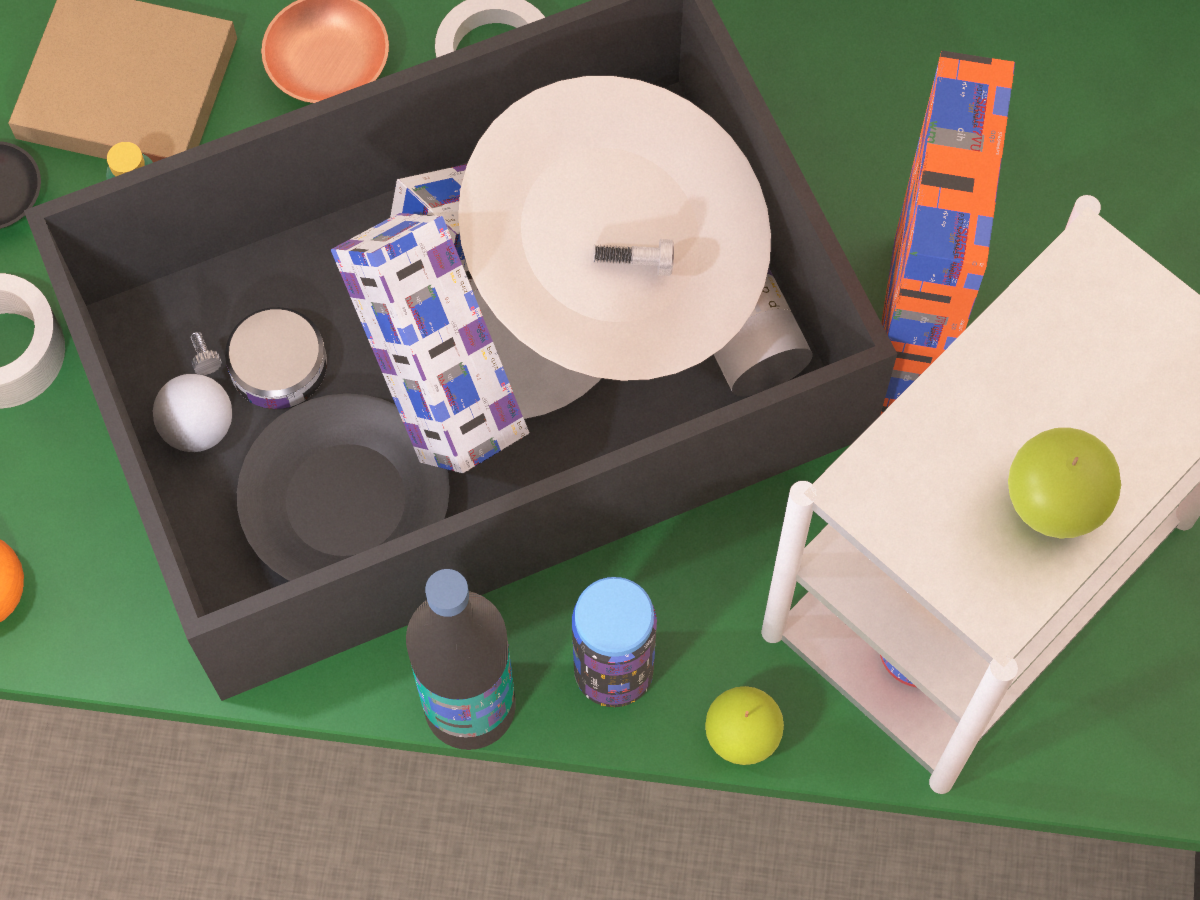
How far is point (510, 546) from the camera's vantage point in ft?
6.19

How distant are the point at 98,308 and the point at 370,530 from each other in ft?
1.07

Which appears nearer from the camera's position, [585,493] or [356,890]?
[585,493]

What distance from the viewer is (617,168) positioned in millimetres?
1963

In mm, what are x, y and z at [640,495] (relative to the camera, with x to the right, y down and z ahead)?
(33, 37, 1907)

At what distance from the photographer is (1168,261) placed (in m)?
2.08

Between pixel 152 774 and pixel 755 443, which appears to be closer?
pixel 755 443

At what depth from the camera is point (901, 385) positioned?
6.397ft

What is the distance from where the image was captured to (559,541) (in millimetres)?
1925

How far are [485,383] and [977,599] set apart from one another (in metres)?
0.48

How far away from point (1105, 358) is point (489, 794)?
1.25m

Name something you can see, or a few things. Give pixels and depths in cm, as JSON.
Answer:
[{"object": "jar", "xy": [614, 642], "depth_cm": 178.8}, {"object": "bottle", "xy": [461, 663], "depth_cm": 172.4}]

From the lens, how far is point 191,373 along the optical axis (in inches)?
80.24

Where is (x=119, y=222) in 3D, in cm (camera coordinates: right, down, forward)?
(-40.4, -19.1, 196.2)

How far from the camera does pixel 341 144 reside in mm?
1999

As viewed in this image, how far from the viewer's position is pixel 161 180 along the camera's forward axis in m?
1.93

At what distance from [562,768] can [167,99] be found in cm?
70.7

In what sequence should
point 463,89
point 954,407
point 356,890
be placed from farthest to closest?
point 356,890 > point 463,89 > point 954,407
